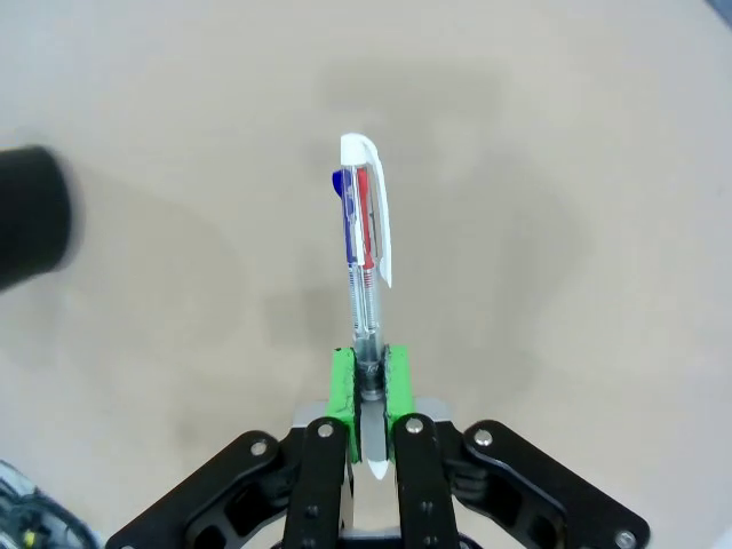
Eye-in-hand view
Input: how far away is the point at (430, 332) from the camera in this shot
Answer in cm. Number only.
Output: 20.6
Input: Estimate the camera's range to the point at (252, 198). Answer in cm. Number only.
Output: 19.1
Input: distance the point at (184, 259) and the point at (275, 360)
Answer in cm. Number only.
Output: 7.3
